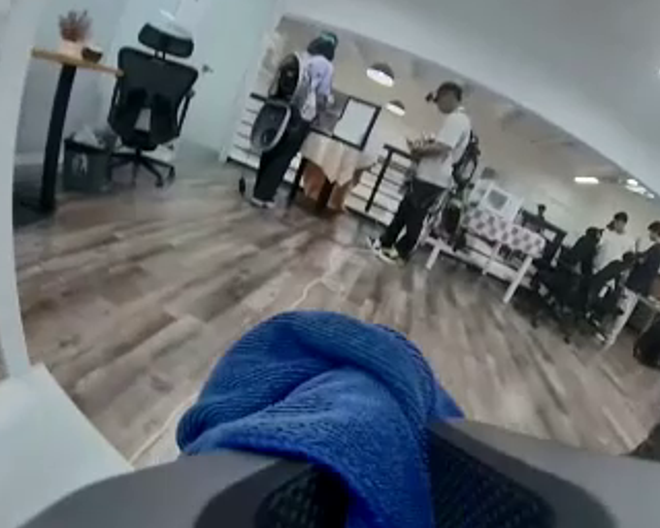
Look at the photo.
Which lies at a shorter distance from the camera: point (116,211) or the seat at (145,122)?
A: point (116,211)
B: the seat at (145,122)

A

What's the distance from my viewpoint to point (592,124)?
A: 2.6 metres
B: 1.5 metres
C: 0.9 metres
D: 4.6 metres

A

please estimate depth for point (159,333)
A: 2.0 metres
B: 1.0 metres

B

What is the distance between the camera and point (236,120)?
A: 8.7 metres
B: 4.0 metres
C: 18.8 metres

B

